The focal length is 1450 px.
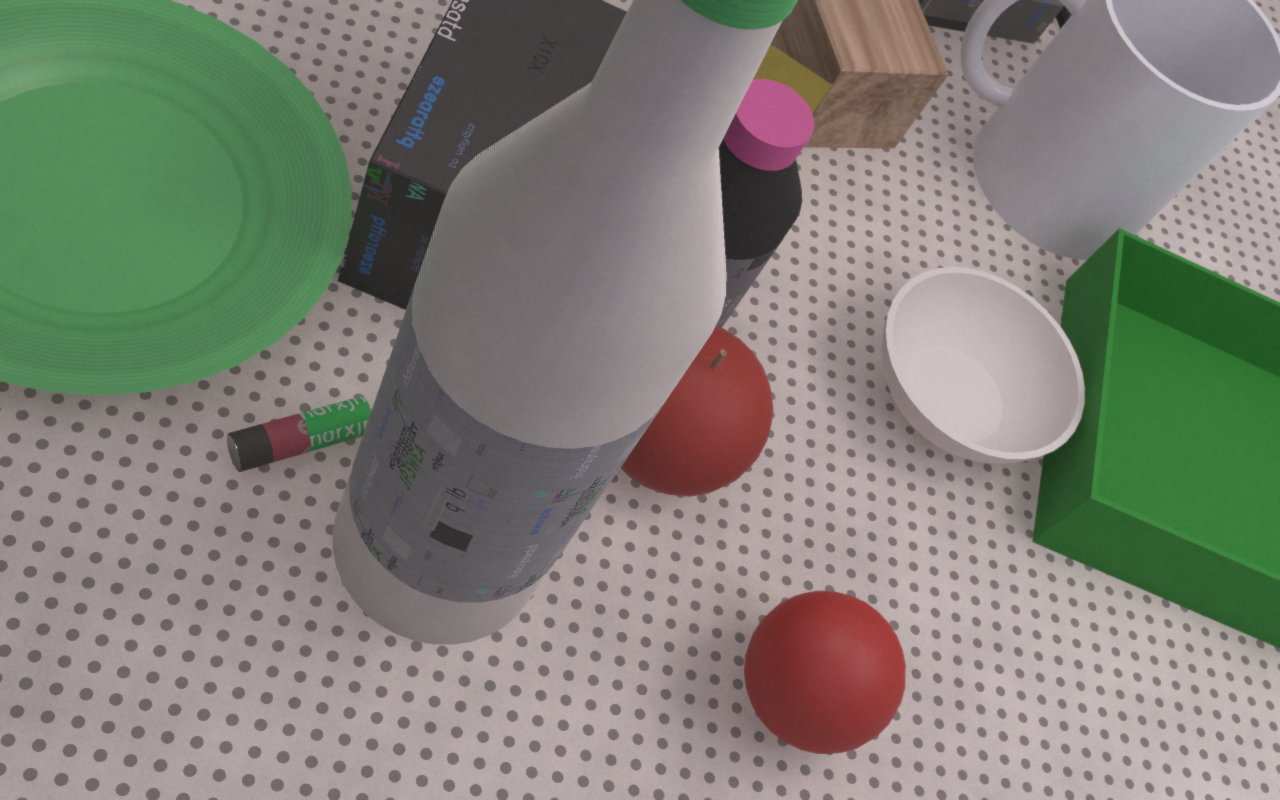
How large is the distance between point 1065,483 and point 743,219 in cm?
18.9

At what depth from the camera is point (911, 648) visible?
1.846ft

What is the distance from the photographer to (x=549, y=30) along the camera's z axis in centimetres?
55.5

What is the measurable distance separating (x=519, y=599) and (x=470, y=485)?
0.317 ft

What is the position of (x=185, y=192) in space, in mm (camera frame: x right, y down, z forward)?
(-173, -79, 554)

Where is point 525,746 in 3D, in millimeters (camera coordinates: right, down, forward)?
(-39, 118, 494)

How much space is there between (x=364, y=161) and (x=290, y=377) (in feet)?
0.354

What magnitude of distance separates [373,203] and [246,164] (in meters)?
0.081

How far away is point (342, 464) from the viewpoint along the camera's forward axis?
52.4 centimetres

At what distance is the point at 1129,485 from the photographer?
63.6 centimetres

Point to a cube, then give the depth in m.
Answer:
(864, 67), 0.634 m

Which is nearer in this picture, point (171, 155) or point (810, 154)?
point (171, 155)

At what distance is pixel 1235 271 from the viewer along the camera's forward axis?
73.3 centimetres

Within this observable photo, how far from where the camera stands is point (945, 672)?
562mm

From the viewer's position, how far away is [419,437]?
1.316 feet

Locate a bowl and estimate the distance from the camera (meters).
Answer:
(981, 367), 0.640 meters

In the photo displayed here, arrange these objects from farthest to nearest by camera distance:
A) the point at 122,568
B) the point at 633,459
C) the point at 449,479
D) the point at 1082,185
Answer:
the point at 1082,185
the point at 633,459
the point at 122,568
the point at 449,479

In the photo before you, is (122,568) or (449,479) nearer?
(449,479)

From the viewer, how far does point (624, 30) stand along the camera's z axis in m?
0.301
